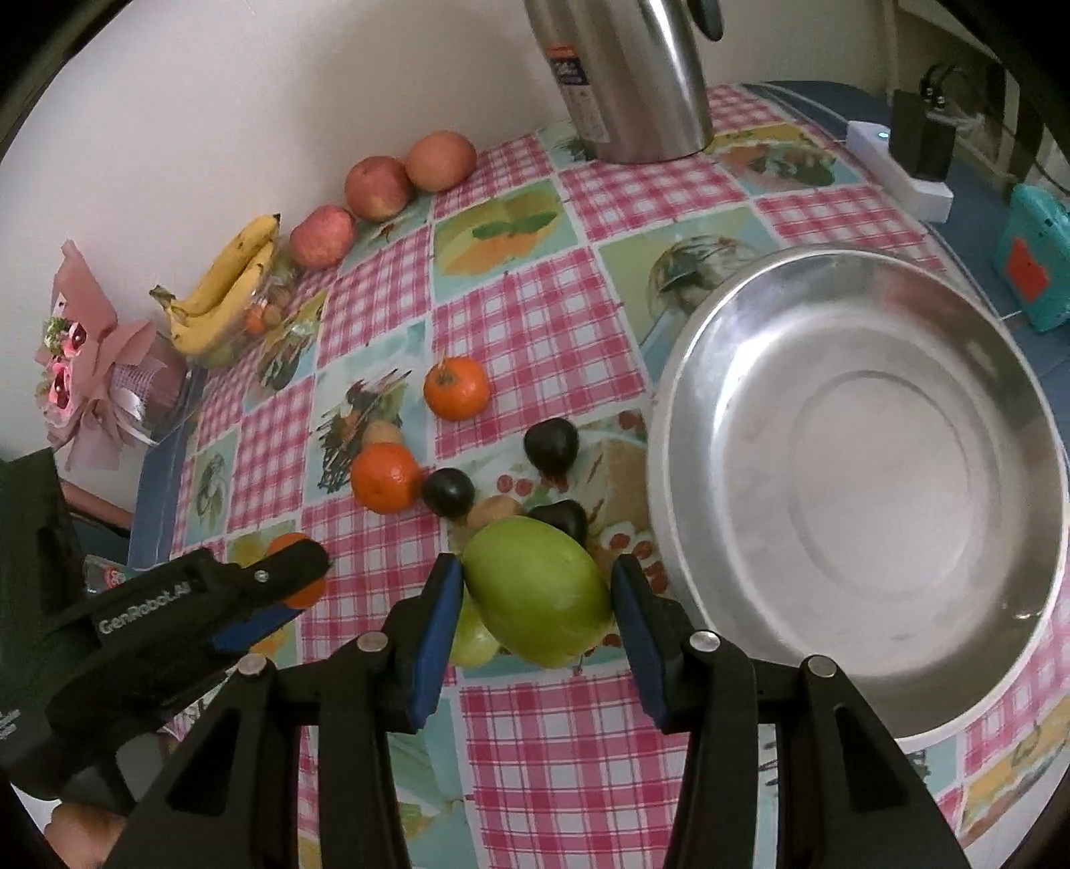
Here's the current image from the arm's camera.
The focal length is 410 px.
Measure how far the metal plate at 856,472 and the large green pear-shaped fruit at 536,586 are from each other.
~0.152 meters
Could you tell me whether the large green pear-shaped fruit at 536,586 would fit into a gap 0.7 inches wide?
no
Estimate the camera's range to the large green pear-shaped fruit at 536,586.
I'd estimate 0.110 meters.
